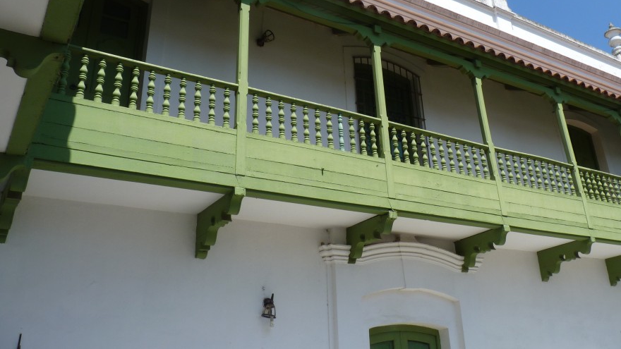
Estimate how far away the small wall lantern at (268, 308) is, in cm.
694.1
